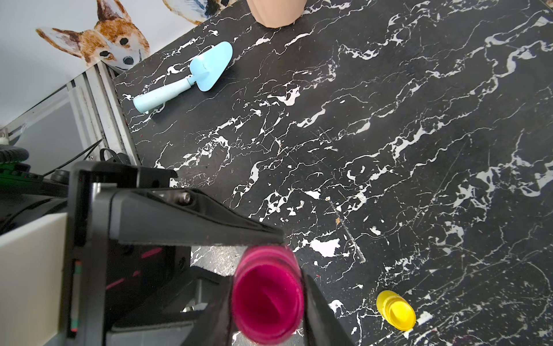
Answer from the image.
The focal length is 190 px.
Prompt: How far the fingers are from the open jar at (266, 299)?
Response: 9 millimeters away.

